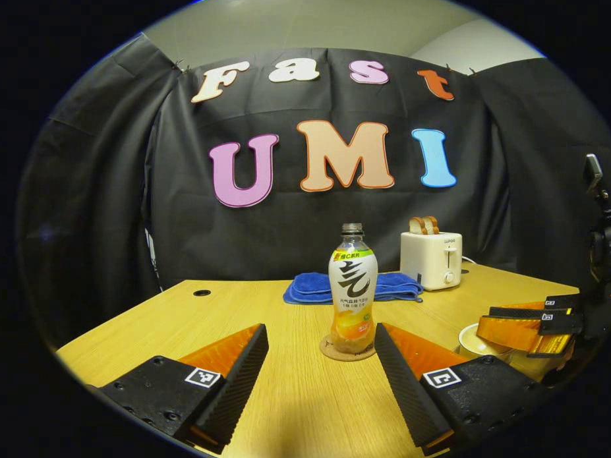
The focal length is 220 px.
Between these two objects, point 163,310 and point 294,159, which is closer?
point 163,310

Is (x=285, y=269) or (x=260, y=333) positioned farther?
(x=285, y=269)

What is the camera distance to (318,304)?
463 millimetres

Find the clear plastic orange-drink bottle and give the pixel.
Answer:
[352, 289]

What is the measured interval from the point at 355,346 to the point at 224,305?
35.7 cm

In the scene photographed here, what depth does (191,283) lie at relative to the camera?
650 millimetres

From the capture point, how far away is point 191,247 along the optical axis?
27.87 inches

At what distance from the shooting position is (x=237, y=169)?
28.90 inches

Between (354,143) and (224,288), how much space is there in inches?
28.43

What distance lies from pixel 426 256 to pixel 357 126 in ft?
1.930

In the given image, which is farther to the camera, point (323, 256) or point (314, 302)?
point (323, 256)

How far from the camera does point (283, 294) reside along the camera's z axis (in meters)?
0.553

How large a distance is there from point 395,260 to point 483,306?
1.385 ft

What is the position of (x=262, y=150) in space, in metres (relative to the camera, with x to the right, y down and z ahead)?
(-0.162, -0.329, 0.721)

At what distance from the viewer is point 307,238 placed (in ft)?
2.400

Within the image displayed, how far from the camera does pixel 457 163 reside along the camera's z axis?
714 millimetres

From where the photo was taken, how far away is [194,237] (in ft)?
2.335

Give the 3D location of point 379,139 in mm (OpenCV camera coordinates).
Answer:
(279, -396, 709)
